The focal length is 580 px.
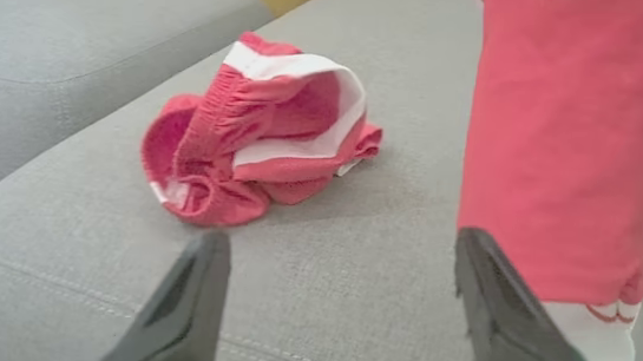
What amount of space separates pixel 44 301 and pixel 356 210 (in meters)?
0.239

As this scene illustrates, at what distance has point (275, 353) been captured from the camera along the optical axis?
375mm

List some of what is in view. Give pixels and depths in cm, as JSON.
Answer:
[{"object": "seat", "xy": [315, 336], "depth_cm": 37.5}]

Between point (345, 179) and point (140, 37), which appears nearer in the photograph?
point (345, 179)

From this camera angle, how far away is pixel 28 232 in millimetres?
468

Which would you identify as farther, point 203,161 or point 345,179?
point 345,179

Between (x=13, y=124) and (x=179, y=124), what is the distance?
462 mm

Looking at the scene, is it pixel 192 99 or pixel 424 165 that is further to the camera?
pixel 424 165

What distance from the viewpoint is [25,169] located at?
551mm

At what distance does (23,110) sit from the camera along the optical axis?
764mm

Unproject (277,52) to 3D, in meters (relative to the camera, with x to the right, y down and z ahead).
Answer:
(-0.030, -0.087, 0.391)

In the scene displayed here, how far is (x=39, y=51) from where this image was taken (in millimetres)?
808

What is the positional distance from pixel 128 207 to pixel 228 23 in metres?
0.625

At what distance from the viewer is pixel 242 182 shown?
0.424m

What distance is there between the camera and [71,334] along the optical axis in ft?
1.378

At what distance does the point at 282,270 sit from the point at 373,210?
0.286 feet

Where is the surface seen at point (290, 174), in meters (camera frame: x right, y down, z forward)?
(-0.022, -0.005, 0.415)

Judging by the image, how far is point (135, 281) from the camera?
41.6 centimetres
